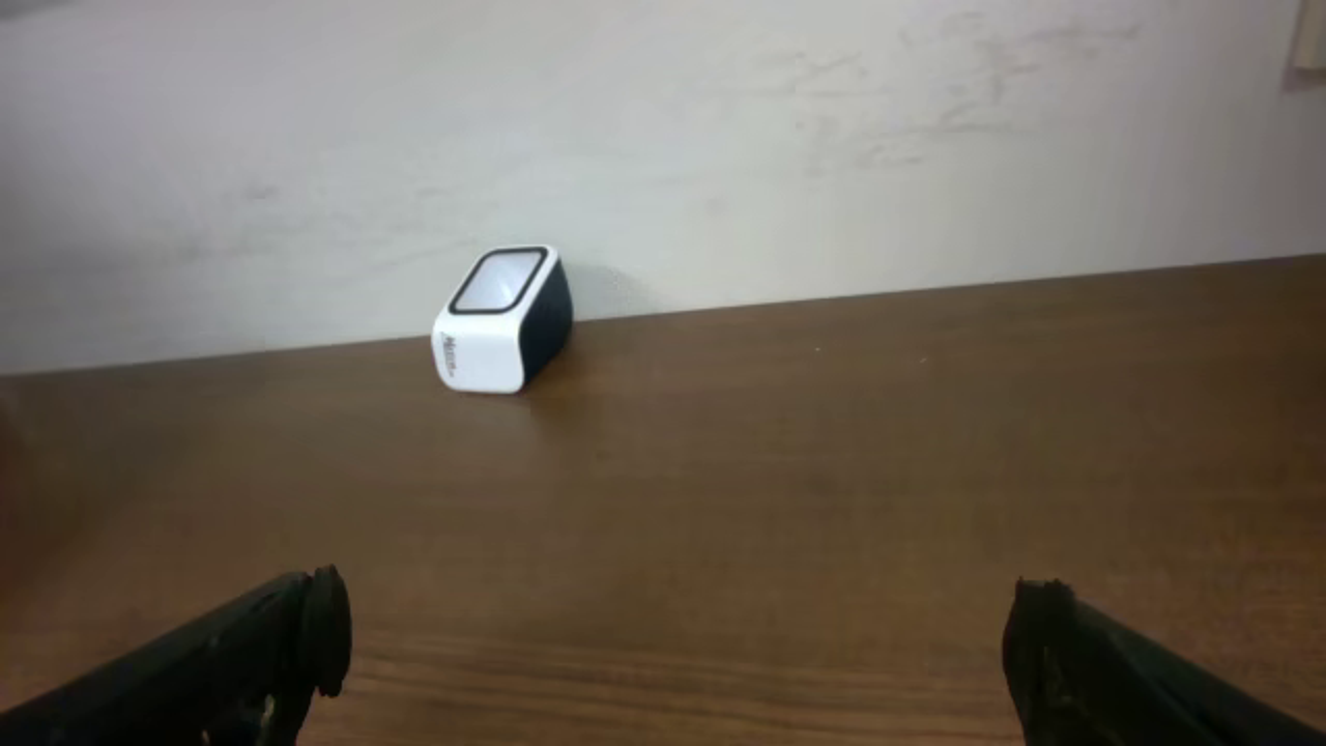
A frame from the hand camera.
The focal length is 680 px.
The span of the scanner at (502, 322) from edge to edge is 0.12 meters.
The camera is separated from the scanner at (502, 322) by 0.54 meters.
